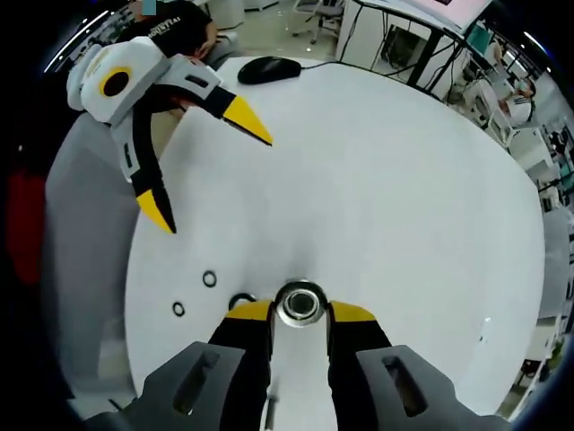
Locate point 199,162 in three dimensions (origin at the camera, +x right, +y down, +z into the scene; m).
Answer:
(-0.123, -0.074, 0.220)

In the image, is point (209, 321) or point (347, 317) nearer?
point (347, 317)

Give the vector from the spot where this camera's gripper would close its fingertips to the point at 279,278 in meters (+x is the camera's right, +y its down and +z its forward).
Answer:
(-0.019, -0.001, 0.063)

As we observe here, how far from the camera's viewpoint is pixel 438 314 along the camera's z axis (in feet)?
0.572

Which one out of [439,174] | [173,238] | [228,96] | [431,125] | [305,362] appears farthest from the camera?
[431,125]

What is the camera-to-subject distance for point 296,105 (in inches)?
9.58

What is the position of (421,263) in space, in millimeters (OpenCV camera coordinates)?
(156, 54, 191)

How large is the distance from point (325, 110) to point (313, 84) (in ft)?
0.225

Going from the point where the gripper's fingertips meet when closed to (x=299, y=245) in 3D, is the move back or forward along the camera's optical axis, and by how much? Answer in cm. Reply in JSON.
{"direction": "forward", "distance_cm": 7.1}

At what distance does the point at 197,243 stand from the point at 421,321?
0.941 ft

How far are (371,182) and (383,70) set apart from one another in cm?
197.5

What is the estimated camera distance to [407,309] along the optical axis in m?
0.178

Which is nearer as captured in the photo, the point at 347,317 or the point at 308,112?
the point at 347,317

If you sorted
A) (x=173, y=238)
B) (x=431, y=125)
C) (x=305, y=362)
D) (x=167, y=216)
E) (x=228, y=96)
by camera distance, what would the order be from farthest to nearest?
(x=431, y=125) > (x=173, y=238) > (x=305, y=362) > (x=167, y=216) > (x=228, y=96)

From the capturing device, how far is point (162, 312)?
0.571 feet

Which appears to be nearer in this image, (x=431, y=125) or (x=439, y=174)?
(x=439, y=174)

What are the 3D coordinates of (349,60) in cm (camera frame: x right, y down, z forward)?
(50.4, -144.2, 122.3)

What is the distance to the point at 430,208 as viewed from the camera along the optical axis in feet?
0.682

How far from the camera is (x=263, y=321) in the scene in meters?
0.078

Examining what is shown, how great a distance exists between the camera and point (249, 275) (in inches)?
7.42

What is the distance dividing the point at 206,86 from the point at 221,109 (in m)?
0.028

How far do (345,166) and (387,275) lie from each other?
0.448 feet

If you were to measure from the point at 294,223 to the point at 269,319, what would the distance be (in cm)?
12.8

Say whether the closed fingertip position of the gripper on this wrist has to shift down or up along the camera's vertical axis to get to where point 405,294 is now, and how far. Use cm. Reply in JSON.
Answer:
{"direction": "down", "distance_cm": 2.5}

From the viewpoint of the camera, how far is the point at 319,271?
0.623 feet

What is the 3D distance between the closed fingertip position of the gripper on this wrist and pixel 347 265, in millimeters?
86

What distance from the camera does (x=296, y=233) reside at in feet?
0.653
